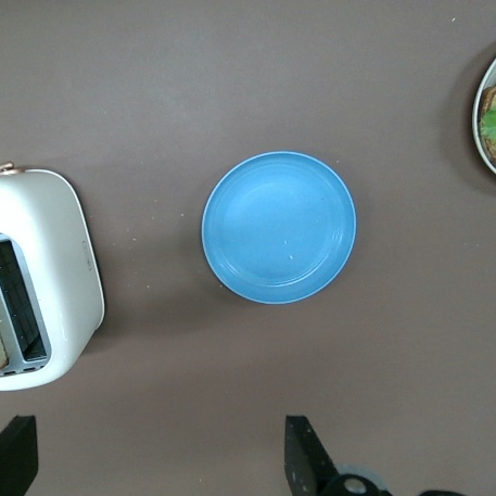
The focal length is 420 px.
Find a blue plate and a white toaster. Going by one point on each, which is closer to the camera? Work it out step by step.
Blue plate: pixel (279, 227), depth ≈ 55.4 cm
White toaster: pixel (60, 233), depth ≈ 45.0 cm
Comparison: 45.0 < 55.4
Answer: white toaster
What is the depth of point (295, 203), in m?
0.545
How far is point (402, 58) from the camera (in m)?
0.507
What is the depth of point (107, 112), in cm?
52.6
